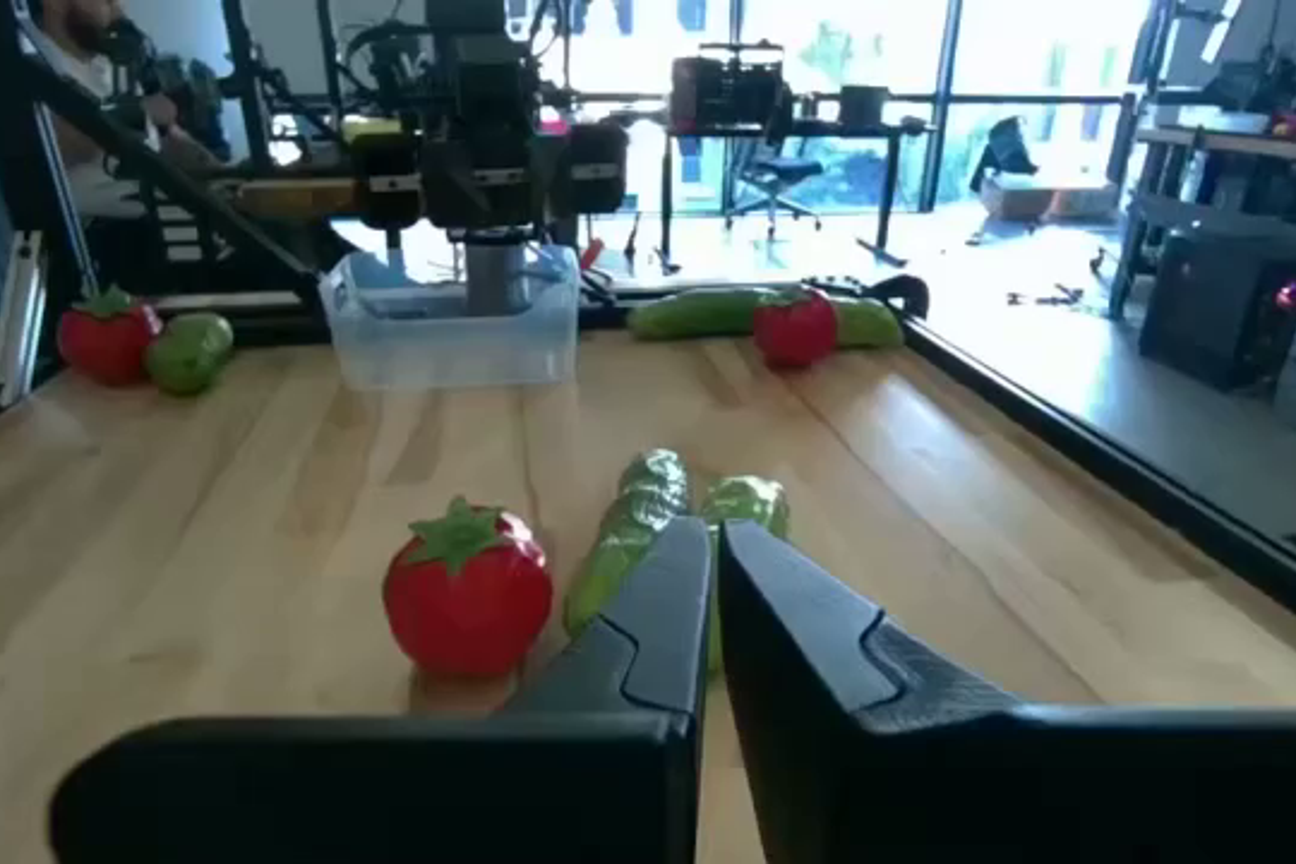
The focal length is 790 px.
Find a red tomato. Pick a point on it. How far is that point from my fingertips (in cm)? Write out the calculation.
Where the fingertips would meet: pixel (730, 568), depth: about 10.9 cm
Red tomato: pixel (469, 584), depth: about 30.4 cm
Forward = object depth - fingertip depth = 30.4 - 10.9 = 19.5 cm
Right of the fingertips: about -8.2 cm
Down from the fingertips: about 3.9 cm
Total distance = sqrt(forward^2 + right^2 + down^2) = sqrt(19.5^2 + (-8.2)^2 + 3.9^2) = 21.5 cm
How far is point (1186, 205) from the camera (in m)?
3.012
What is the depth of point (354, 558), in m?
0.405
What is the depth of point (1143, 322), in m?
3.043
